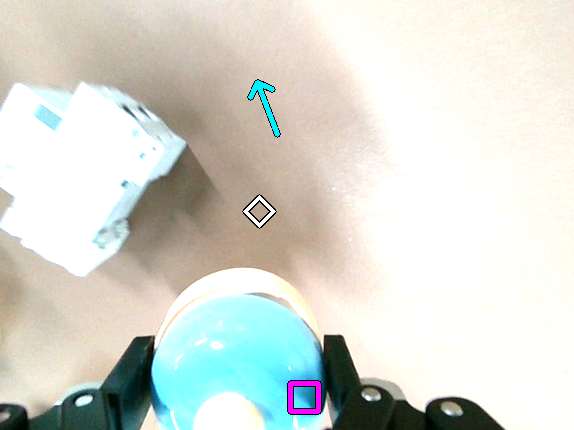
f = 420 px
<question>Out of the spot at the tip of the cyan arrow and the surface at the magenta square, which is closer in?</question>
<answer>surface at the magenta square</answer>
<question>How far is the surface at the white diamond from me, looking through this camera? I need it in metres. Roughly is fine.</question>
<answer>0.21</answer>
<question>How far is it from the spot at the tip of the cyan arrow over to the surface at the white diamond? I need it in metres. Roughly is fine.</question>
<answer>0.06</answer>
